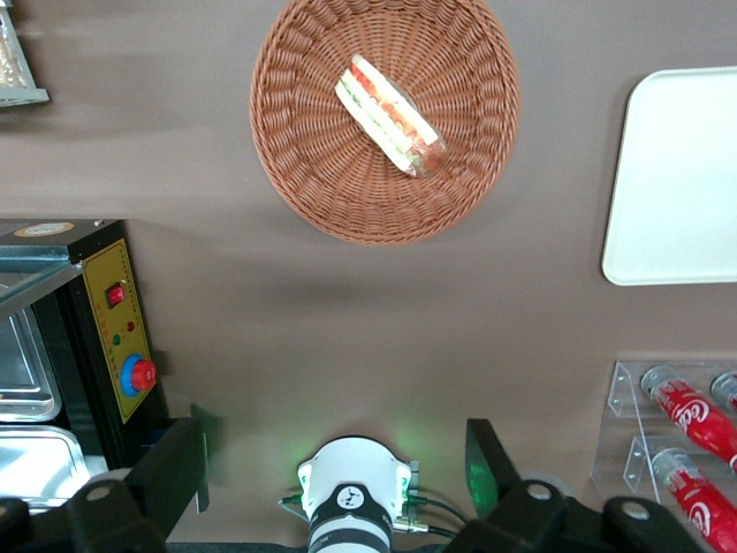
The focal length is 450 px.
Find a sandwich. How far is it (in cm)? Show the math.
Position in the image: (388, 116)
Opposite edges: (368, 134), (408, 99)
Apparent size = √((408 − 368)² + (134 − 99)²) = 53 px
Real size ≈ 5.2 cm
Distance from the camera = focal length × real size ÷ apparent size = 450 × 5.2 ÷ 53 = 44.2 cm
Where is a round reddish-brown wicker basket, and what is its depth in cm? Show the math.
Position in the image: (299, 173)
Opposite edges: (250, 122), (517, 122)
Apparent size = 517 − 250 = 267 px
Real size ≈ 29.3 cm
Distance from the camera = focal length × real size ÷ apparent size = 450 × 29.3 ÷ 267 = 49.4 cm
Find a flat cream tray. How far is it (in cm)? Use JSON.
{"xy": [678, 173], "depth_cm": 55.3}
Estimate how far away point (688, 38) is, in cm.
49.6
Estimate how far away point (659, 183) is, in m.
0.56
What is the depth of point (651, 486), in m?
0.71
